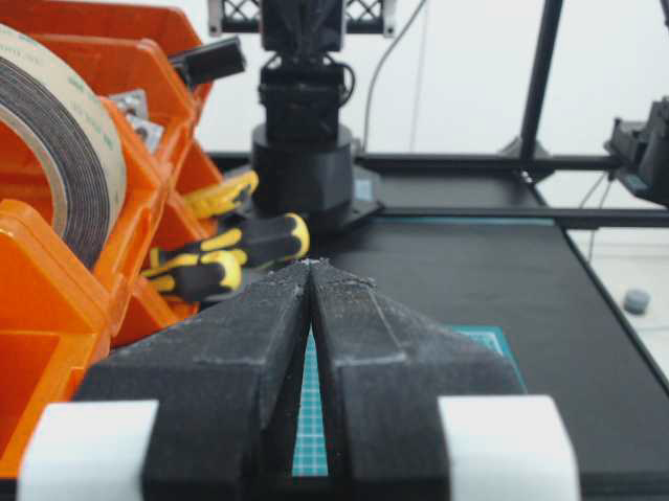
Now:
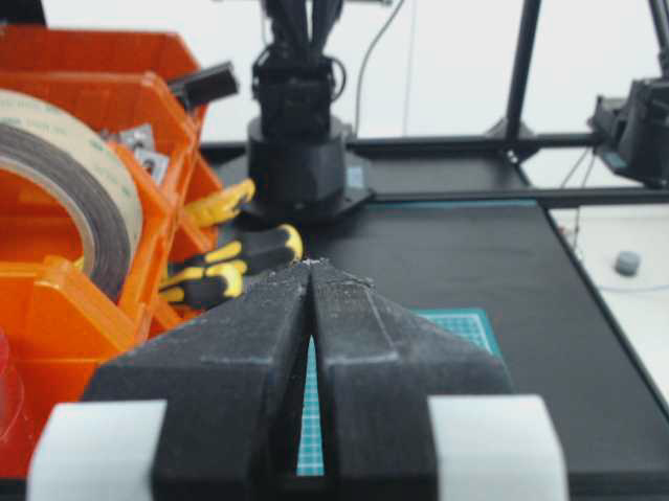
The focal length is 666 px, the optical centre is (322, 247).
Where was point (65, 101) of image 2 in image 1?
hidden
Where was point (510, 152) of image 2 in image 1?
[525, 172]
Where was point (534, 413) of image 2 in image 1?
on the gripper
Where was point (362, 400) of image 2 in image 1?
on the gripper
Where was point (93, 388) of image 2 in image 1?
on the gripper
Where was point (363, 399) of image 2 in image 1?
on the gripper
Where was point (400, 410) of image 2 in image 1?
on the gripper
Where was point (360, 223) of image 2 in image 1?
[368, 235]
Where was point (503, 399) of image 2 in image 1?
on the gripper
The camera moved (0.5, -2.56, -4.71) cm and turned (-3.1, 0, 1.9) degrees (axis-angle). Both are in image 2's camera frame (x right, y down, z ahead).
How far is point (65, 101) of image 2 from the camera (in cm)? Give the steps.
Same point in image 1: hidden, so can't triangulate
Depth ≈ 55.6 cm
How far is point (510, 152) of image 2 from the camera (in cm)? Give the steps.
Same point in image 1: (525, 172)
Lens distortion: small
Without the rotation = (525, 172) rotated by (3.1, 0, -1.9) degrees = (523, 128)
Shift in y = 128 - 152 = -24 px
Pixels from centre = 128 - 247 = -119 px
Depth = (focal length × move down - pixels from centre × move ahead) / shift = (666 × (-2.56) - (-119) × (-4.71)) / (-24) = (-1704.96 - 560.49) / (-24) = -2265.45 / (-24) = 94.4 cm
